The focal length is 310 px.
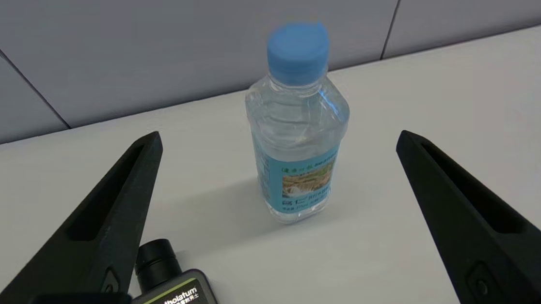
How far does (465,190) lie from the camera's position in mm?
92

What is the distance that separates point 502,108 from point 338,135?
0.900 feet

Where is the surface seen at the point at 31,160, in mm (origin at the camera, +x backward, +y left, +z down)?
(-341, 270, 9)

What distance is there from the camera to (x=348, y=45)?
15.04 inches

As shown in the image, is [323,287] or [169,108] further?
[169,108]

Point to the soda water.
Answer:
[296,122]

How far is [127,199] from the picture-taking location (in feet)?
0.279

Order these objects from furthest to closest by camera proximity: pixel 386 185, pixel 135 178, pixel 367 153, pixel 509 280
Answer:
pixel 367 153 > pixel 386 185 > pixel 135 178 > pixel 509 280

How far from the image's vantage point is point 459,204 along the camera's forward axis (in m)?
0.086

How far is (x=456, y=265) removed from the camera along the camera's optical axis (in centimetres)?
8.8

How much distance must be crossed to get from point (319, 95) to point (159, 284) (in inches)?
6.74

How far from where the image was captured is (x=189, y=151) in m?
0.340

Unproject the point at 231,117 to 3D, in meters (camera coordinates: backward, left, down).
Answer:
(-0.366, 0.046, -0.041)

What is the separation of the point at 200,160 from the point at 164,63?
0.112 m

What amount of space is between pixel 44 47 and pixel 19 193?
0.155m

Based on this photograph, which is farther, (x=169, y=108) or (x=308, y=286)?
(x=169, y=108)

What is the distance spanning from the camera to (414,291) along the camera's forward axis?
250 mm

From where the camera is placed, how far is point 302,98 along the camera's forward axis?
0.172 meters
